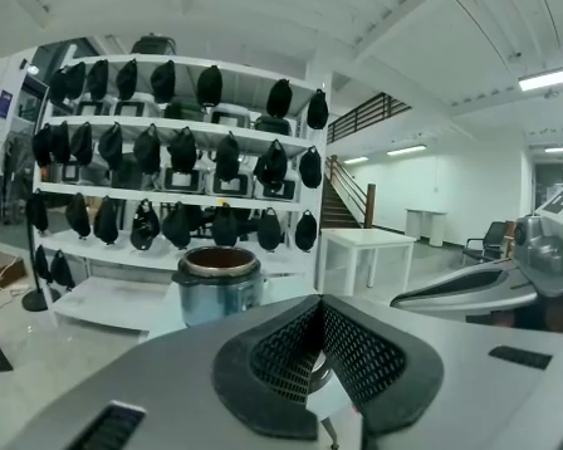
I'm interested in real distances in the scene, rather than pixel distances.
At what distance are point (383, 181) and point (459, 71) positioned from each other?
11.932 ft

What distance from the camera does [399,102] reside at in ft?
10.152

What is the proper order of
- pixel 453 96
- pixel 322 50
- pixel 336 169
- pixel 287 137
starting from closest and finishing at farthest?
pixel 287 137 < pixel 322 50 < pixel 453 96 < pixel 336 169

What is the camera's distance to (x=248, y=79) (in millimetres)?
1109

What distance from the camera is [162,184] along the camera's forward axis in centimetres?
119.3

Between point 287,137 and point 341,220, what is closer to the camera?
point 287,137

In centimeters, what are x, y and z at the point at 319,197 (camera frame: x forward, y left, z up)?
(124.0, -25.3, 17.9)

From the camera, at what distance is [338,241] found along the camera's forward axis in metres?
1.668

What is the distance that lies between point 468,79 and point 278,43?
8.160ft

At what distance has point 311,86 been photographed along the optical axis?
108.6 cm

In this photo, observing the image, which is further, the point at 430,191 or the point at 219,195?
the point at 430,191

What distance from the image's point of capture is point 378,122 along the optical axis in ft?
11.709

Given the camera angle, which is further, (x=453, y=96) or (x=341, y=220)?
(x=341, y=220)

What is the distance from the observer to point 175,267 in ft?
3.670

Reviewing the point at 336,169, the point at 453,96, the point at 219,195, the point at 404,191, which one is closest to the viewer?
the point at 219,195

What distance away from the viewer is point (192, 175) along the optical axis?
1.227 metres

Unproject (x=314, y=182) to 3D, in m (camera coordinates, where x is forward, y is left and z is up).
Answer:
(1.169, -0.207, 0.266)

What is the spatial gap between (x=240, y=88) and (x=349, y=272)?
5.576ft

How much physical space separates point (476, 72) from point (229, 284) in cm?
320.8

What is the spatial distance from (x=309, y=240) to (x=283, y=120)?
956 millimetres

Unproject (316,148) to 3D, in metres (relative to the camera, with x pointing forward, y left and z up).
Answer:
(1.139, -0.212, 0.488)

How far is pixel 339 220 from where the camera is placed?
4530mm

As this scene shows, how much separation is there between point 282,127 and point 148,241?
3.878 ft
